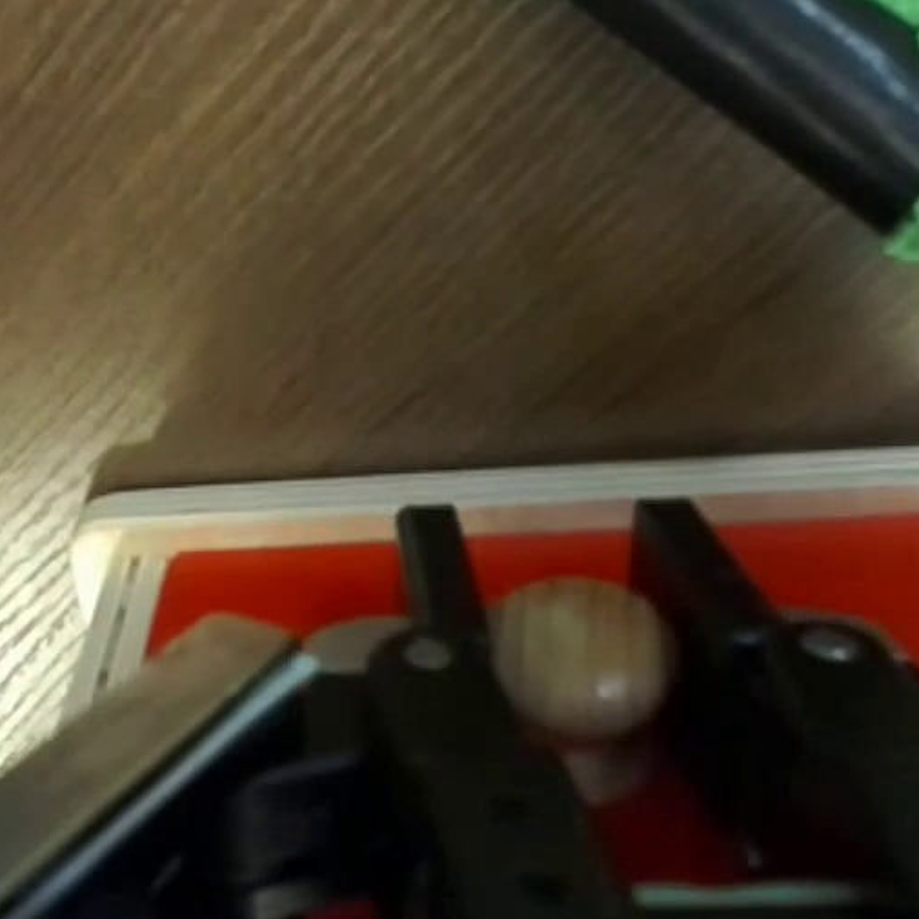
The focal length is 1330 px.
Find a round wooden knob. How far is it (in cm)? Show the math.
Position in the image: (579, 628)
Edges: (581, 579), (581, 741)
Span in pixels = 741 - 579 = 162 px
Actual span: about 1.8 cm
Distance = focal length * actual span / span in pixels = 1330 * 1.8 / 162 = 14.8 cm
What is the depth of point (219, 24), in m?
0.174
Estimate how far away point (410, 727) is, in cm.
11.3
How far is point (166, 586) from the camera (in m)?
0.192
